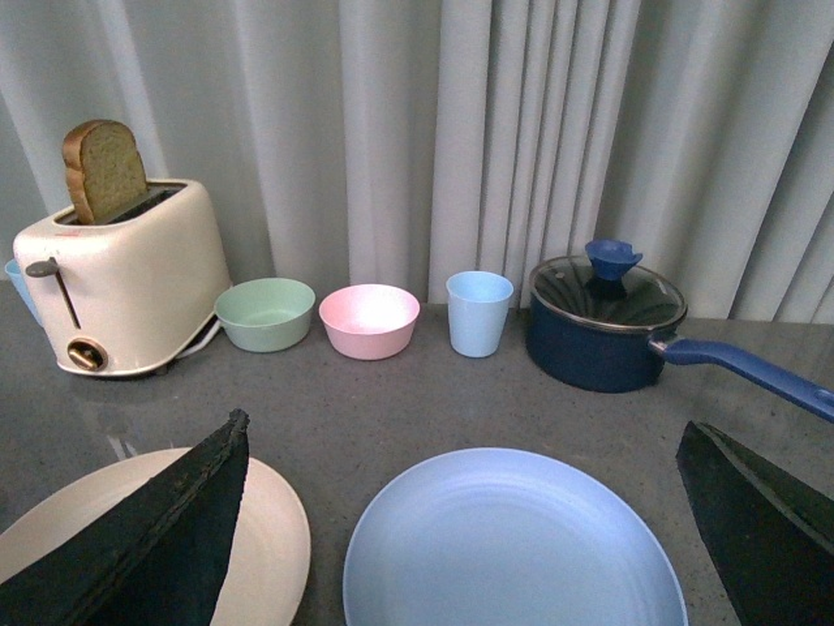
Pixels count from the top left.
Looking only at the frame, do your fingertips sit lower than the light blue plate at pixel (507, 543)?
No.

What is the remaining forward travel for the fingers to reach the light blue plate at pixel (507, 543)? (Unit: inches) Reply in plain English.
Measured along the approach axis, the fingertips are short of the light blue plate by 6.9 inches.

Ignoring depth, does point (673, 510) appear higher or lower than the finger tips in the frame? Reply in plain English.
Point (673, 510) is lower in the frame.

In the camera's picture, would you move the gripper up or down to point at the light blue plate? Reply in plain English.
In this camera frame, the fingers aim at the light blue plate once they move down.

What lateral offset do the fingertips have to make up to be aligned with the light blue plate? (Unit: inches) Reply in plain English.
The arm's lateral step to align the jaws with the light blue plate is 2.3 inches right.

